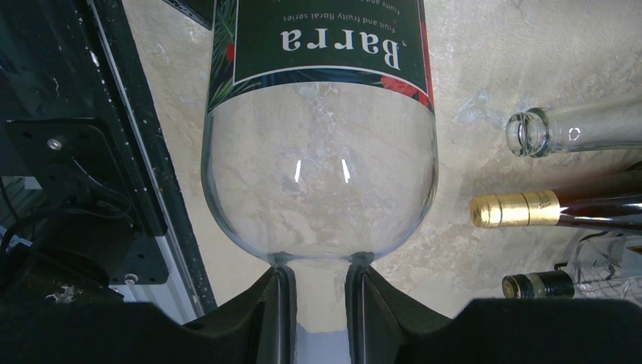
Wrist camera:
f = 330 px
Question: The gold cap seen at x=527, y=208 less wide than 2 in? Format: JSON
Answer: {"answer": true}

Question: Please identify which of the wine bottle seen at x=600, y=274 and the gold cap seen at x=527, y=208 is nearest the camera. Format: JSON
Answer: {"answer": "gold cap"}

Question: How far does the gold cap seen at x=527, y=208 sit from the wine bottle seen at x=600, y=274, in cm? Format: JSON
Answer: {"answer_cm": 15}

